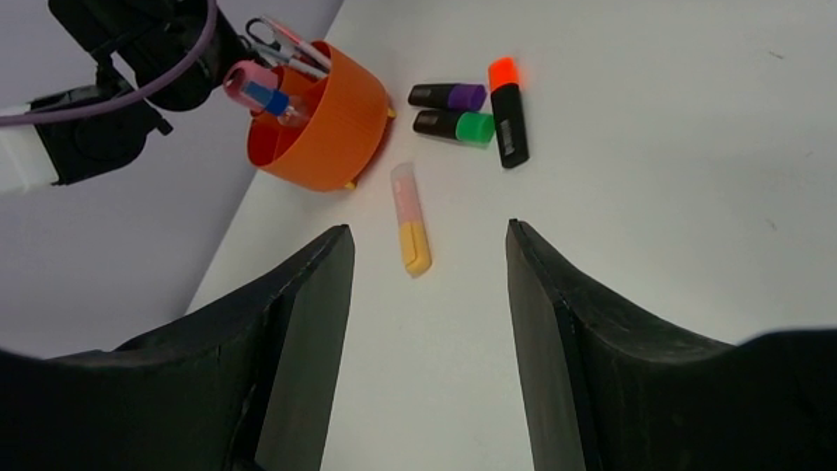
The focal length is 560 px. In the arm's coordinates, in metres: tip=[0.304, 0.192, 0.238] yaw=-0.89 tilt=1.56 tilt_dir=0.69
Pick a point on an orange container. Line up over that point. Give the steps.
Orange container: pixel (334, 124)
Going straight down, the gripper lands at: (726, 399)
Gap right in the image: about -0.253 m
Gap up in the image: about 0.285 m
Image right, in the arm's axes = (cos(yaw), sin(yaw)) = (cos(-0.89), sin(-0.89)) = (0.629, -0.777)
Image up, in the arm's axes = (-sin(yaw), cos(yaw)) = (0.777, 0.629)
Move = gap right * image right + gap up * image up = -0.253 * (0.629, -0.777) + 0.285 * (0.777, 0.629) = (0.062, 0.376) m
New position = tip + move = (0.304, 0.192) + (0.062, 0.376) = (0.366, 0.568) m
Distance to move = sqrt(0.062^2 + 0.376^2) = 0.381 m
Lined up before the move (within 0.02 m)? 0.381 >= 0.02, so no
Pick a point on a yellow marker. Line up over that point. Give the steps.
Yellow marker: pixel (410, 222)
Going straight down, the gripper lands at: (726, 399)
Gap right in the image: about -0.208 m
Gap up in the image: about 0.184 m
Image right, in the arm's axes = (cos(yaw), sin(yaw)) = (cos(-0.89), sin(-0.89)) = (0.629, -0.777)
Image up, in the arm's axes = (-sin(yaw), cos(yaw)) = (0.777, 0.629)
Move = gap right * image right + gap up * image up = -0.208 * (0.629, -0.777) + 0.184 * (0.777, 0.629) = (0.012, 0.277) m
New position = tip + move = (0.304, 0.192) + (0.012, 0.277) = (0.316, 0.469) m
Distance to move = sqrt(0.012^2 + 0.277^2) = 0.277 m
Lined up before the move (within 0.02 m)? 0.277 >= 0.02, so no
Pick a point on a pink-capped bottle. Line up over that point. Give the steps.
Pink-capped bottle: pixel (250, 87)
Going straight down, the gripper lands at: (726, 399)
Gap right in the image: about -0.274 m
Gap up in the image: about 0.289 m
Image right, in the arm's axes = (cos(yaw), sin(yaw)) = (cos(-0.89), sin(-0.89)) = (0.629, -0.777)
Image up, in the arm's axes = (-sin(yaw), cos(yaw)) = (0.777, 0.629)
Move = gap right * image right + gap up * image up = -0.274 * (0.629, -0.777) + 0.289 * (0.777, 0.629) = (0.052, 0.395) m
New position = tip + move = (0.304, 0.192) + (0.052, 0.395) = (0.356, 0.587) m
Distance to move = sqrt(0.052^2 + 0.395^2) = 0.398 m
Lined up before the move (within 0.02 m)? 0.398 >= 0.02, so no
